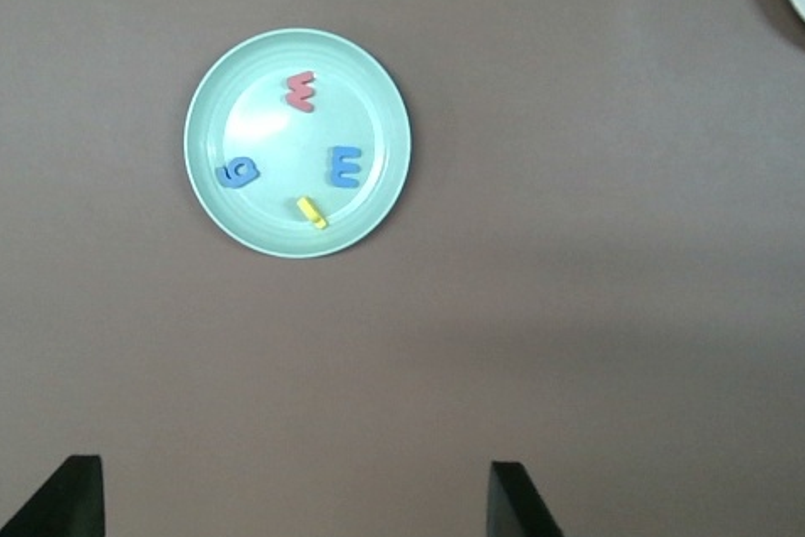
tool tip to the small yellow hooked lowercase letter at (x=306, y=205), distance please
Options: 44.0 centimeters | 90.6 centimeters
44.0 centimeters
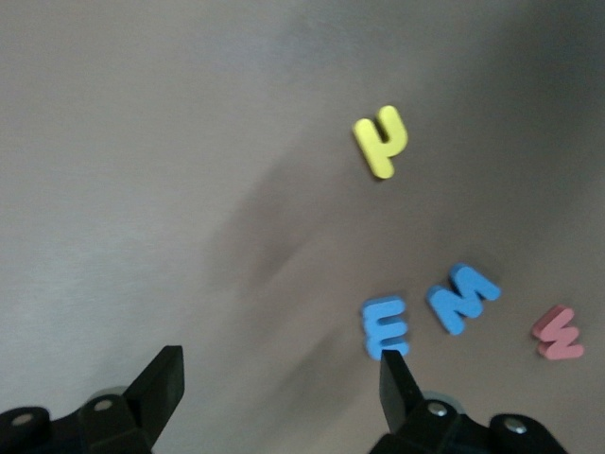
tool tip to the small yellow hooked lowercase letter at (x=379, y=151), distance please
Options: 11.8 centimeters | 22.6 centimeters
11.8 centimeters
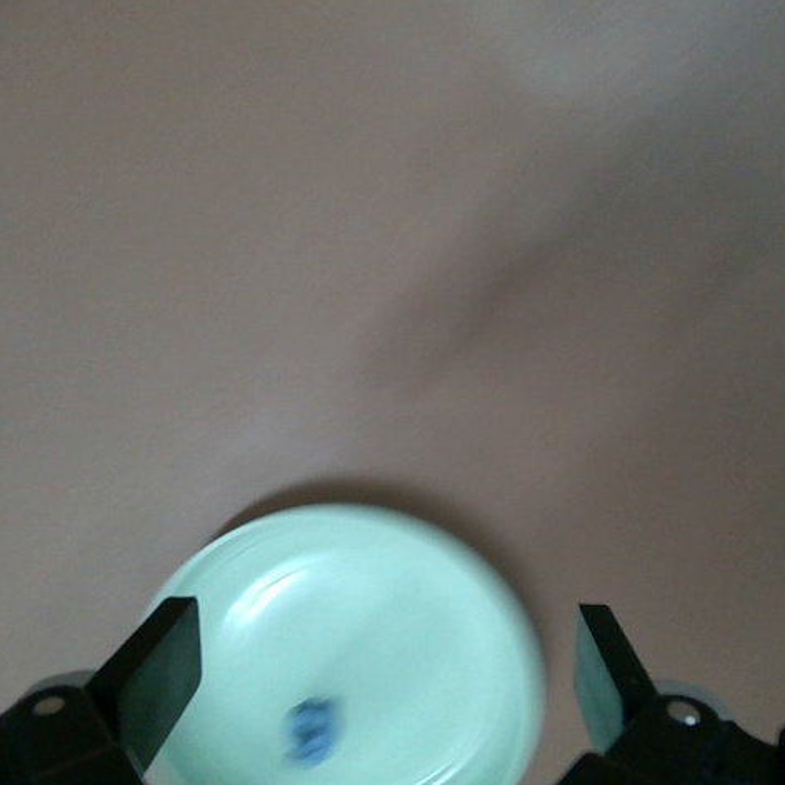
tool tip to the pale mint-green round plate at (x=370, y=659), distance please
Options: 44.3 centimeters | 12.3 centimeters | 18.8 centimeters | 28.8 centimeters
18.8 centimeters
